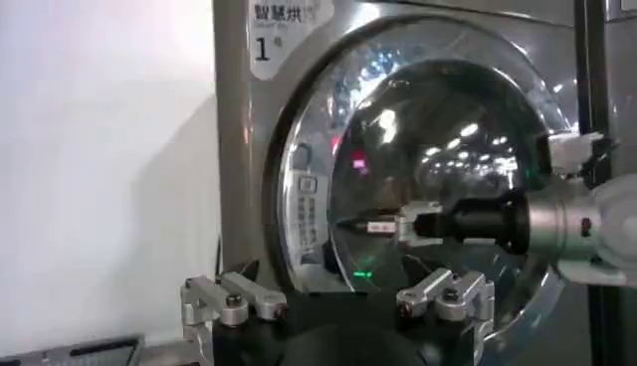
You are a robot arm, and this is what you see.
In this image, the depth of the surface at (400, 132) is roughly 503 mm.
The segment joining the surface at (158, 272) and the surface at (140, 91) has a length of 538 mm.
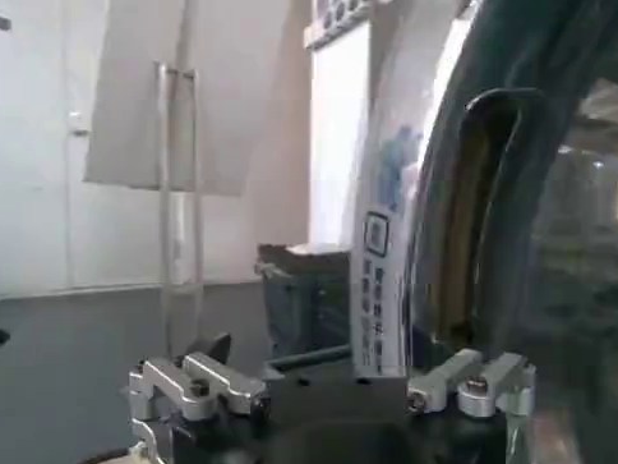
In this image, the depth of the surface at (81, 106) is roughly 2494 mm.
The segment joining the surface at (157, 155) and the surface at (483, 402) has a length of 1379 mm.
